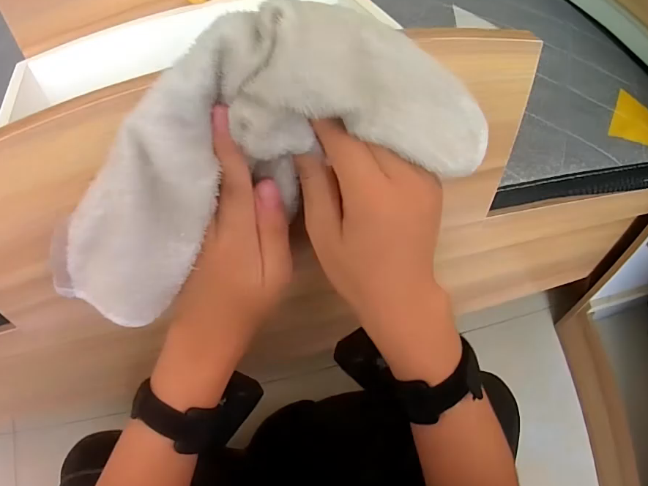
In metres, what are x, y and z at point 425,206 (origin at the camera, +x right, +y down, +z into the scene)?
(0.051, -0.019, 0.221)

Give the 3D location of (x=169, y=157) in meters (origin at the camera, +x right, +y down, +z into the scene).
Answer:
(-0.067, -0.040, 0.193)

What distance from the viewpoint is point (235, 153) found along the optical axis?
211 millimetres

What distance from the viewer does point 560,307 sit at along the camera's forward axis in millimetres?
773

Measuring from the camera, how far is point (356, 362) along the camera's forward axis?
31.1cm

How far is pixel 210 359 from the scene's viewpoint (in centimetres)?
27.4

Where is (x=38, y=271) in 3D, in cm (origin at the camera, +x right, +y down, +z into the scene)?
(-18.4, 1.3, 25.2)

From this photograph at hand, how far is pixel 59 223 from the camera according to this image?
0.744ft

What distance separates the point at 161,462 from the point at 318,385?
1.207 feet

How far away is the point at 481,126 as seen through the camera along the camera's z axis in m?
0.24

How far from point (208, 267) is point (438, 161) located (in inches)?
5.36

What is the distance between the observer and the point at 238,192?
0.22 m

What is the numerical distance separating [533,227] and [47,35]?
0.54 meters

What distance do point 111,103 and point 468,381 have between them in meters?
0.25

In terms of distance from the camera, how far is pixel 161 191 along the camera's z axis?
21.1 cm

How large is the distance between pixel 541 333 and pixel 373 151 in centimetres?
66.6

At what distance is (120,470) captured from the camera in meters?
0.26
